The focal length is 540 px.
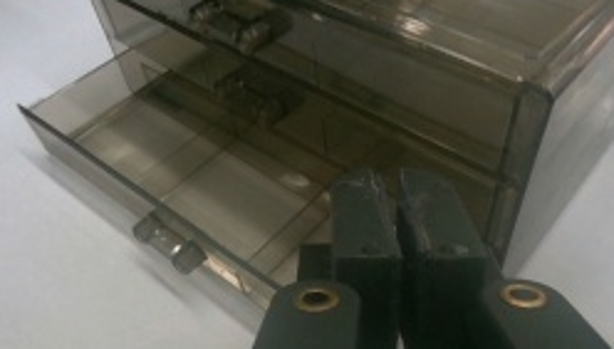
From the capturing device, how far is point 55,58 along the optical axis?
367 mm

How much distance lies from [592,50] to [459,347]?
10.2 centimetres

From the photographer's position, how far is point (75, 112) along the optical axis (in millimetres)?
296

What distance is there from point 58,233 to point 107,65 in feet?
0.311

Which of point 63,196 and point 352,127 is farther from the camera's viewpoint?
point 63,196

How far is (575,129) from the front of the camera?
0.170m

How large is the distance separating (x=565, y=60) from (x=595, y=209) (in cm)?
12.1

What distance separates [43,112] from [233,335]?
0.518ft

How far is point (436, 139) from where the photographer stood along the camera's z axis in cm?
16.5

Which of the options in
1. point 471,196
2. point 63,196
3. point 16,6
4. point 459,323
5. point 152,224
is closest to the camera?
point 459,323

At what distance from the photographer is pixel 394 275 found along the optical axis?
77mm

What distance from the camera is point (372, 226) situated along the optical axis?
3.36 inches

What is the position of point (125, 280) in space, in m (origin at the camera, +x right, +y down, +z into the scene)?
(-0.077, 0.046, 0.232)

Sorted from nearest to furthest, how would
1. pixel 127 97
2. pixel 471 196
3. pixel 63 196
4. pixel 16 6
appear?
pixel 471 196 → pixel 63 196 → pixel 127 97 → pixel 16 6

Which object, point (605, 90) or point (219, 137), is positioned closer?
point (605, 90)

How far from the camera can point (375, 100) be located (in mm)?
176

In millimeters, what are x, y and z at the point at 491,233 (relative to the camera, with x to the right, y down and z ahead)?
(61, 20, 172)

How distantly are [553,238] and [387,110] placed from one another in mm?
104

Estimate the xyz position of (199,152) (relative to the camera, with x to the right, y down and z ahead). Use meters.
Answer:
(-0.054, -0.011, 0.280)

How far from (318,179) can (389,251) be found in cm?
17.1

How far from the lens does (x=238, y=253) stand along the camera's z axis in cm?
23.4

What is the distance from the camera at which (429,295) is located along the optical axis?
2.96 inches

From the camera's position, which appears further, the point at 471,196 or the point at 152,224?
the point at 152,224
